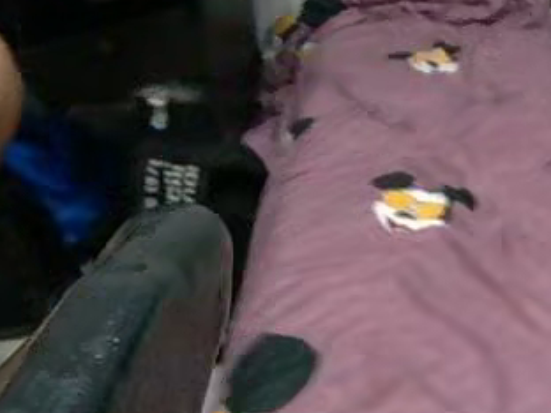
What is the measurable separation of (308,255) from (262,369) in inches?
6.61

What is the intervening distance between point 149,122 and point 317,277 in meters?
0.578

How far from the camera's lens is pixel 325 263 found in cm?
72.5

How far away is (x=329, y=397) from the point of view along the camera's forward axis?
56.3 centimetres

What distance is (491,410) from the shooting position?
1.721 feet

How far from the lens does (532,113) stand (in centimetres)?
97.0

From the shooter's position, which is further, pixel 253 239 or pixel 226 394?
pixel 253 239

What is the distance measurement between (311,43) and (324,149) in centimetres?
42.7

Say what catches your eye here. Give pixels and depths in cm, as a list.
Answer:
- purple blanket [442,286]: 67.3 cm

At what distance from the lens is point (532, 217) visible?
2.481 feet

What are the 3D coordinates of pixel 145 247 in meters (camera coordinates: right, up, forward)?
(-0.014, -0.005, 0.085)

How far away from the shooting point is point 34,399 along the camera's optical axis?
0.063 meters

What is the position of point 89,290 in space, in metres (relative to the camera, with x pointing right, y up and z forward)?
(-0.019, -0.009, 0.077)

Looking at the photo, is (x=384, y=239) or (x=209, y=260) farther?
(x=384, y=239)

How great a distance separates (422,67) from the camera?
1.141m

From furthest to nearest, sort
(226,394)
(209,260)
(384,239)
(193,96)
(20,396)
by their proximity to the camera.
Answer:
(193,96)
(384,239)
(226,394)
(209,260)
(20,396)

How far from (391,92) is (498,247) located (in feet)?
1.343

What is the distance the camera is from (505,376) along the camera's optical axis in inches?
21.78
